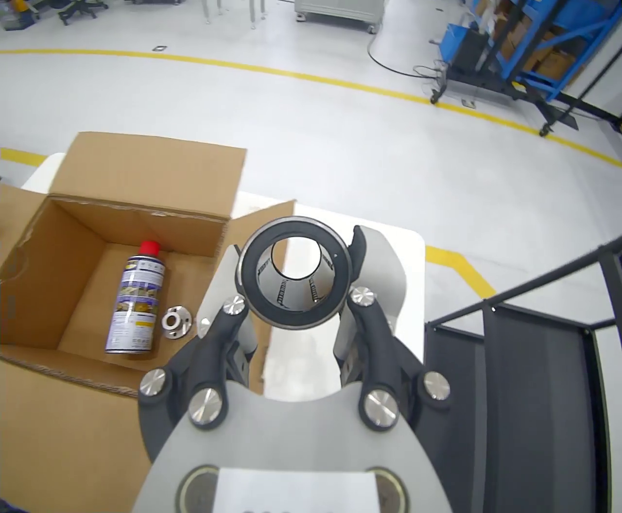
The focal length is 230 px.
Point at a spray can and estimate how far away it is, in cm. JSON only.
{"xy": [130, 333], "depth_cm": 34.2}
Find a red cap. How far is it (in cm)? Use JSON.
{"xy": [149, 248], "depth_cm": 41.7}
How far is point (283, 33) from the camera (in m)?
2.640
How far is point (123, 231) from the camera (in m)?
0.405
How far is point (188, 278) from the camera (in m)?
0.446
